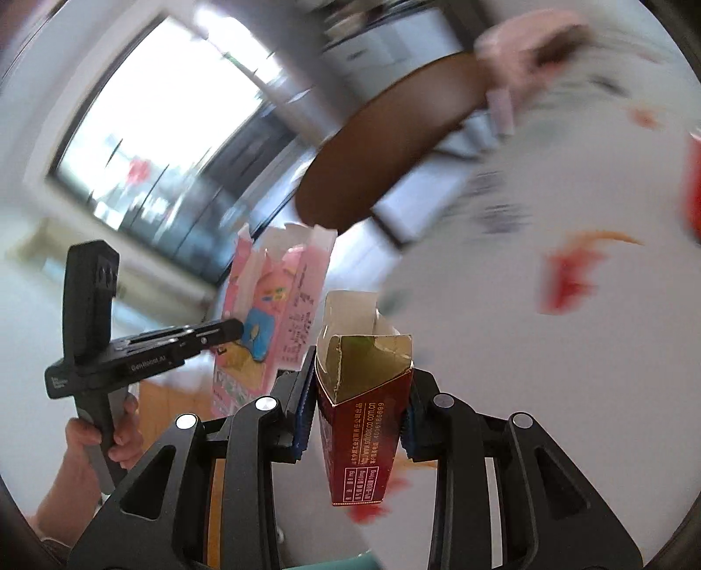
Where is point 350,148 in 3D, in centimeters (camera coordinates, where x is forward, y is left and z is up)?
(37.5, 0.8, 21.3)

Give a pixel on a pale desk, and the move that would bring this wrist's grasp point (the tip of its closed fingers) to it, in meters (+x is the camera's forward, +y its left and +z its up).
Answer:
[503, 333], offset (0.065, -0.120, -0.001)

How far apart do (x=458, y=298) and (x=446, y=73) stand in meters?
0.400

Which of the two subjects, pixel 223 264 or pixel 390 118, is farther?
pixel 223 264

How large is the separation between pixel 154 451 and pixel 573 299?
26.2 cm

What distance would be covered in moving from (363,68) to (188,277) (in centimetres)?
232.3

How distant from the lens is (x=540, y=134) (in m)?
0.246

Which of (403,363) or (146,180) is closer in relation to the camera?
(403,363)

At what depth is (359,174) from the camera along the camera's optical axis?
38.9 centimetres

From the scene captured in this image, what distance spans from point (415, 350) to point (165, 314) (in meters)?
2.723

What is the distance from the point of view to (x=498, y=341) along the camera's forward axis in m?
0.193

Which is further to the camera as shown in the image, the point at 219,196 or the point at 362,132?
the point at 219,196

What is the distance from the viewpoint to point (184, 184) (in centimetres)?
196.9

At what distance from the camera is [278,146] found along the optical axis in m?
2.555

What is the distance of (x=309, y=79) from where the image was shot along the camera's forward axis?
127.5 centimetres

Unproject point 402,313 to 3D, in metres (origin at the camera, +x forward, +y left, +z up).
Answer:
(0.265, -0.047, -0.026)

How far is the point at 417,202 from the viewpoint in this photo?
4.491 ft

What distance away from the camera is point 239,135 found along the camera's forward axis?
2.277 metres

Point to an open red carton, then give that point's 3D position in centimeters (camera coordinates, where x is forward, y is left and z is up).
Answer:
[363, 421], at (7.6, -0.2, -4.1)
